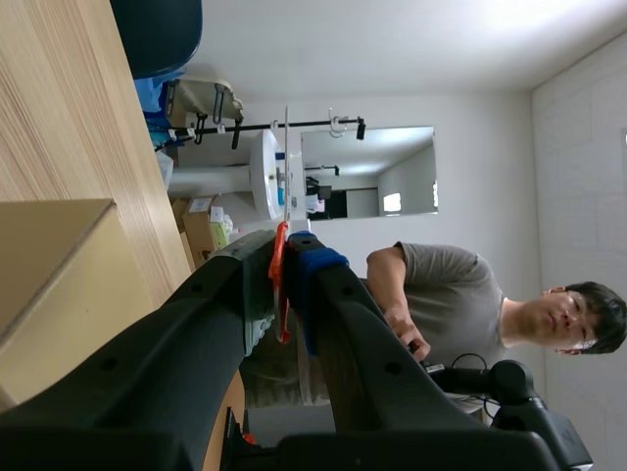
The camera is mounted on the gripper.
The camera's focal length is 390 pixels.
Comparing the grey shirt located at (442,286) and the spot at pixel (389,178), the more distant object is the spot at pixel (389,178).
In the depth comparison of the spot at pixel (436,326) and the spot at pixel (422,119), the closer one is the spot at pixel (436,326).
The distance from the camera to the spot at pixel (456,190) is 2.41 m.
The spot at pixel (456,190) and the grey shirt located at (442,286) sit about 1.53 m from each other.
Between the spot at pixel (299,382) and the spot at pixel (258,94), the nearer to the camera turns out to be the spot at pixel (299,382).
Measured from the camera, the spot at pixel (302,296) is 0.10 m away.
